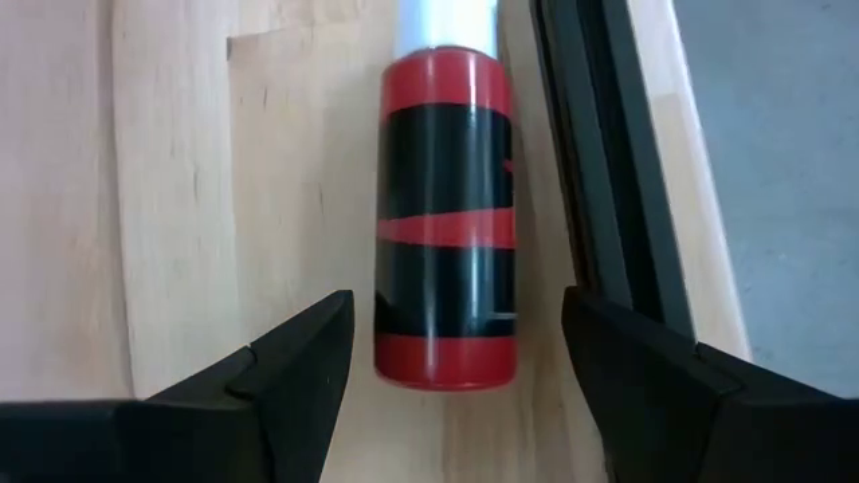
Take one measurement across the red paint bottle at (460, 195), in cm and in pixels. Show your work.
Physical size ≈ 3.0 cm
Edges: (379, 195), (512, 195)
Apparent size = 512 - 379 = 133 px
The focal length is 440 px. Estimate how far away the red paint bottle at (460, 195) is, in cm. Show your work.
Depth = focal length * physical size / apparent size = 440 * 3.0 / 133 = 9.9 cm
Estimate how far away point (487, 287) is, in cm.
9.4
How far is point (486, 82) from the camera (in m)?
0.097
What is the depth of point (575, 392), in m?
0.121
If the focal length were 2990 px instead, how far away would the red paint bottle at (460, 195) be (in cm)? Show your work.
Depth = focal length * physical size / apparent size = 2990 * 3.0 / 133 = 67.4 cm
